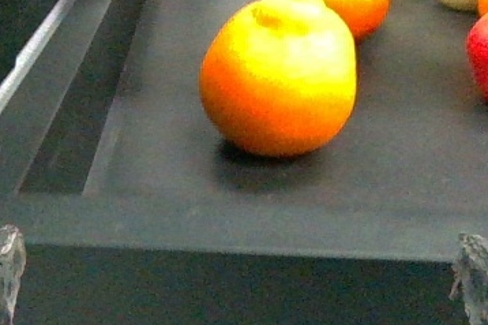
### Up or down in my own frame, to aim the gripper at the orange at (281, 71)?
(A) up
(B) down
B

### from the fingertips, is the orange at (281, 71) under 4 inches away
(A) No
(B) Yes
A

